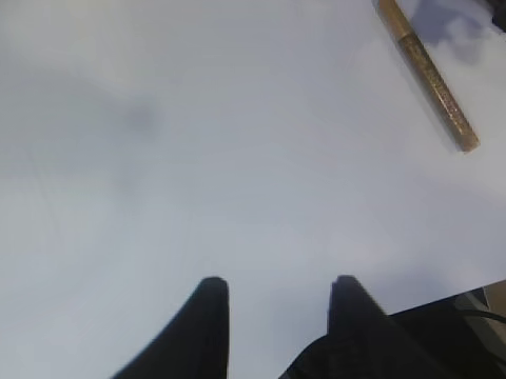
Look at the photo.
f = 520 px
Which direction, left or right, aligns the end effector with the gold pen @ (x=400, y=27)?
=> right
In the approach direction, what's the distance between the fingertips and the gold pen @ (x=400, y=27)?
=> about 28.9 cm
